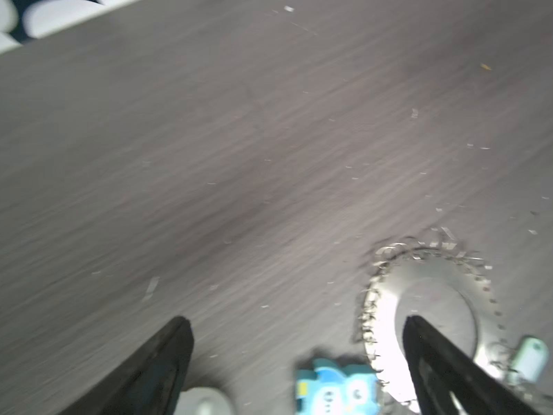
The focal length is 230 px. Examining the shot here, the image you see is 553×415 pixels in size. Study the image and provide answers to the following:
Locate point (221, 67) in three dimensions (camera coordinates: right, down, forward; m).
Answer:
(-0.068, -0.164, 0.290)

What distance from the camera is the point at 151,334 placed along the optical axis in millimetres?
235

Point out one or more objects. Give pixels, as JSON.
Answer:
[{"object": "blurred keyring", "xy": [436, 273]}]

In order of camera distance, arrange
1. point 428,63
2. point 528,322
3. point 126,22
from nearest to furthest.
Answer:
1. point 528,322
2. point 428,63
3. point 126,22

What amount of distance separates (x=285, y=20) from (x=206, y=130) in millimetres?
177

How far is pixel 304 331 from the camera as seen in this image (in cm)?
22.7

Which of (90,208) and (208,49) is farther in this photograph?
(208,49)

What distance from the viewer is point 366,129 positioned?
264 millimetres

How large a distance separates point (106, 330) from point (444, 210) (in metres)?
0.36

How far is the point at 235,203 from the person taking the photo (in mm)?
255

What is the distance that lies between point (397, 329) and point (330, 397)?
0.09 meters

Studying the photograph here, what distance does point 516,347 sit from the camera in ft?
0.69

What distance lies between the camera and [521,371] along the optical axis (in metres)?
0.21

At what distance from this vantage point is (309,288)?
9.22 inches

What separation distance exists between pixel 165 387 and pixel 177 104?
272 millimetres

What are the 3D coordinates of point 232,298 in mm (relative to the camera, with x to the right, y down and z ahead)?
(-43, 84, 237)

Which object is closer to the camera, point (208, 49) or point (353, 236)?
point (353, 236)

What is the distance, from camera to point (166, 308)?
239 mm
